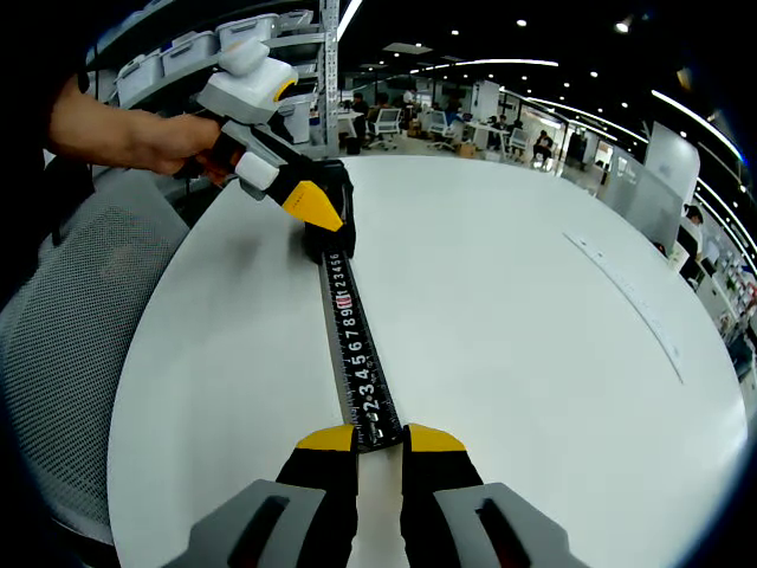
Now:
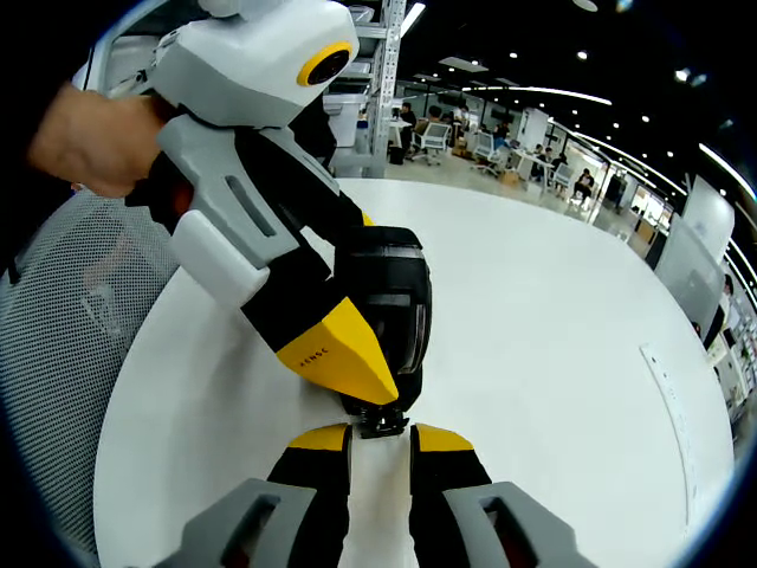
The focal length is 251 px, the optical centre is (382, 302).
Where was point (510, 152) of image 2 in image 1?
[464, 125]
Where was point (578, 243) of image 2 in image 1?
[509, 178]
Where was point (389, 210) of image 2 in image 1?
hidden
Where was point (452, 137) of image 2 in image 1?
[405, 120]
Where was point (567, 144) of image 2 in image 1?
[521, 111]
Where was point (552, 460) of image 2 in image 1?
[472, 284]
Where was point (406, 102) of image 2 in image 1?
[356, 93]
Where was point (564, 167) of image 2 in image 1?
[519, 131]
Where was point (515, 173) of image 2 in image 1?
[471, 144]
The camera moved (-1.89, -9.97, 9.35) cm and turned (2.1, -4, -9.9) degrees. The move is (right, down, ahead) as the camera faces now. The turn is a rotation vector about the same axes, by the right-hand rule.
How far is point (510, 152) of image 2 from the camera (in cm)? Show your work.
Match in image 1: (464, 125)
Lens distortion: too large to triangulate
Estimated depth ~ 361.6 cm
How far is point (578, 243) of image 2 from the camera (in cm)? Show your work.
Match in image 1: (509, 178)
Lens distortion: too large to triangulate
Estimated depth ~ 38.9 cm
